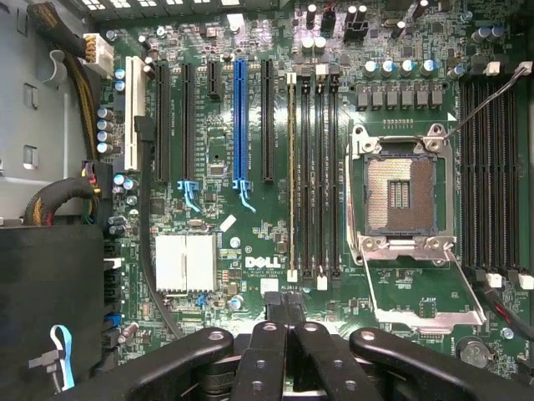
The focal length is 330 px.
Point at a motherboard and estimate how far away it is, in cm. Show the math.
Position in the image: (312, 175)
Opposite edges: (115, 195), (528, 186)
Apparent span = √((528 - 115)² + (195 - 186)²) = 413 px
True span ≈ 30.7 cm
Depth = focal length × true span / apparent span = 330 × 30.7 / 413 = 24.5 cm
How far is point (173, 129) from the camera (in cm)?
25.6
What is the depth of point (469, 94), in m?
0.232
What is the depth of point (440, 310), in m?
0.237
